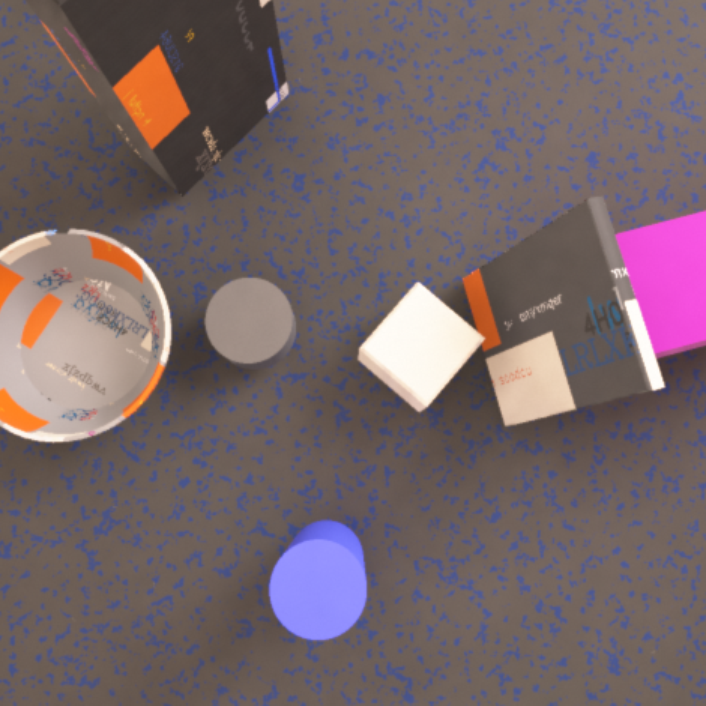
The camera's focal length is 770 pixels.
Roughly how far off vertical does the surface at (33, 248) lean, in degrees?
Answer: 15
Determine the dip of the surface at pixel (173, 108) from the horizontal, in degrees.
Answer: 90
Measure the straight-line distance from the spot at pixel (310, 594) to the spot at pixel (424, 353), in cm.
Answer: 10
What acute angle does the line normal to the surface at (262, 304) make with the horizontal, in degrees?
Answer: 90
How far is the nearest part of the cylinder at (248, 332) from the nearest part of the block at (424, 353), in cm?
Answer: 3
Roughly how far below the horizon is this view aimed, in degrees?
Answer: 82
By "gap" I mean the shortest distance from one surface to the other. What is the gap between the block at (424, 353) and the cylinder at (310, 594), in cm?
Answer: 6
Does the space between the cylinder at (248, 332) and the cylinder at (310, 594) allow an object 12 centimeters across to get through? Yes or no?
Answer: no
